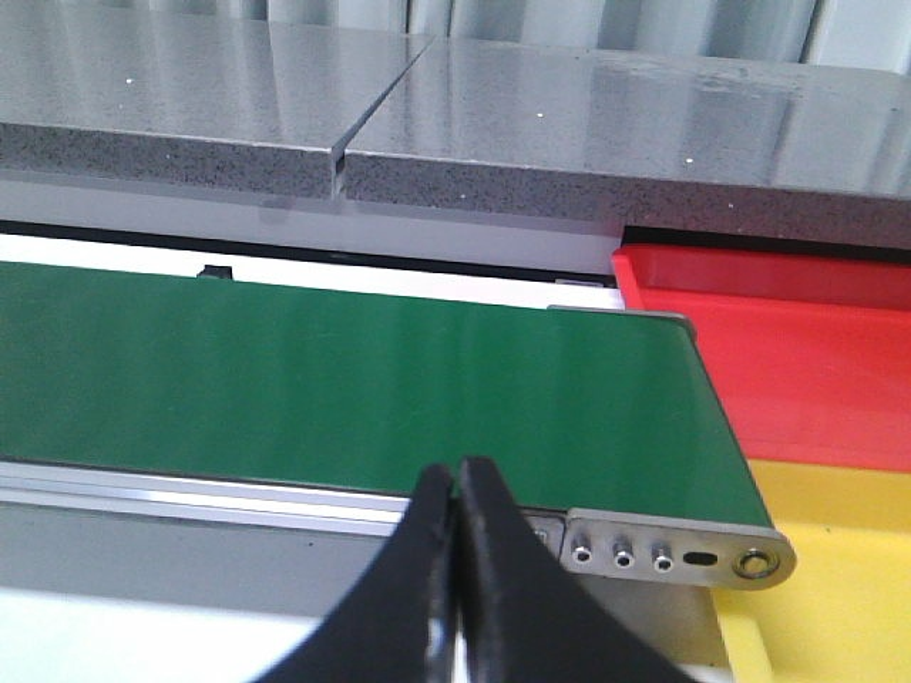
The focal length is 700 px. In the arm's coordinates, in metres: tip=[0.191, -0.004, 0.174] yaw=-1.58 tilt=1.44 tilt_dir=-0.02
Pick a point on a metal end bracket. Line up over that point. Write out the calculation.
Metal end bracket: at (678, 554)
Where the gripper would land: below the image
Error right in the image ~ 0.080 m
Error up in the image ~ 0.095 m
Image right, in the arm's axes = (cos(yaw), sin(yaw)) = (cos(-1.58), sin(-1.58)) = (-0.009, -1.000)
Image up, in the arm's axes = (-sin(yaw), cos(yaw)) = (1.000, -0.009)
Move = error right * image right + error up * image up = 0.080 * (-0.009, -1.000) + 0.095 * (1.000, -0.009) = (0.094, -0.081) m
New position = tip + move = (0.191, -0.004) + (0.094, -0.081) = (0.285, -0.085) m
Length of the move = sqrt(0.094**2 + (-0.081)**2) = 0.124 m
Lined up before moving (within 0.02 m)? 0.124 >= 0.02, so no
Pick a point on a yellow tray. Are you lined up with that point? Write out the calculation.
Yellow tray: at (840, 568)
Where the gripper would land: below the image
Error right in the image ~ 0.180 m
Error up in the image ~ 0.145 m
Image right, in the arm's axes = (cos(yaw), sin(yaw)) = (cos(-1.58), sin(-1.58)) = (-0.009, -1.000)
Image up, in the arm's axes = (-sin(yaw), cos(yaw)) = (1.000, -0.009)
Move = error right * image right + error up * image up = 0.180 * (-0.009, -1.000) + 0.145 * (1.000, -0.009) = (0.143, -0.181) m
New position = tip + move = (0.191, -0.004) + (0.143, -0.181) = (0.334, -0.185) m
Length of the move = sqrt(0.143**2 + (-0.181)**2) = 0.231 m
Lined up (within 0.02 m)? 0.231 >= 0.02, so no
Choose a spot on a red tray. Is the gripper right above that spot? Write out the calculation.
Red tray: at (770, 343)
Where the gripper would land: below the image
Error right in the image ~ 0.226 m
Error up in the image ~ 0.344 m
Image right, in the arm's axes = (cos(yaw), sin(yaw)) = (cos(-1.58), sin(-1.58)) = (-0.009, -1.000)
Image up, in the arm's axes = (-sin(yaw), cos(yaw)) = (1.000, -0.009)
Move = error right * image right + error up * image up = 0.226 * (-0.009, -1.000) + 0.344 * (1.000, -0.009) = (0.342, -0.229) m
New position = tip + move = (0.191, -0.004) + (0.342, -0.229) = (0.533, -0.233) m
Length of the move = sqrt(0.342**2 + (-0.229)**2) = 0.412 m
Lined up (within 0.02 m)? 0.412 >= 0.02, so no
